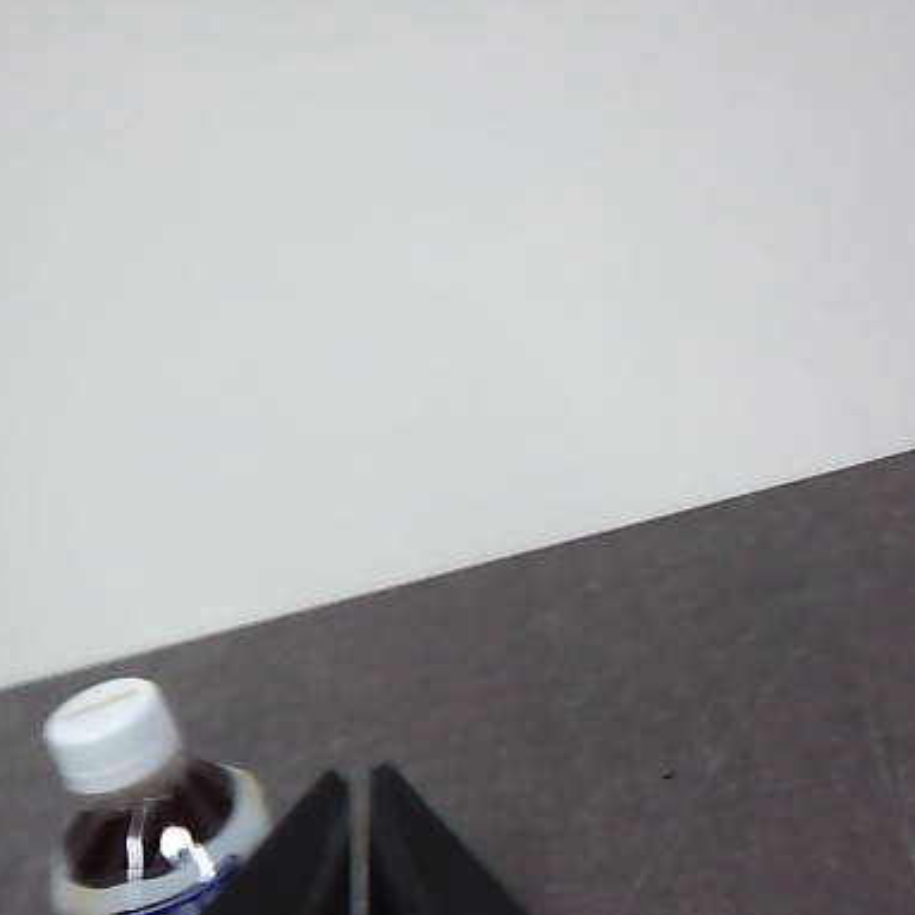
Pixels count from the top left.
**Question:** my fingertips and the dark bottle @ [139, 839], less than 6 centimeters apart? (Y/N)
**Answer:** N.

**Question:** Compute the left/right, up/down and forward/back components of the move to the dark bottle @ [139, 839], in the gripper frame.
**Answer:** Left: 5.4 centimeters, then down: 9.3 centimeters, then forward: 11.9 centimeters.

